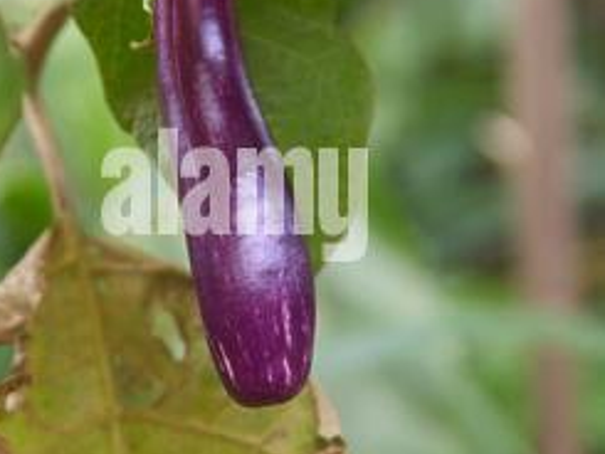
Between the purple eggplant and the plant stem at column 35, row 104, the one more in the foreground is the purple eggplant.
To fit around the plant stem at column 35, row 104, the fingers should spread 0.2 inches.
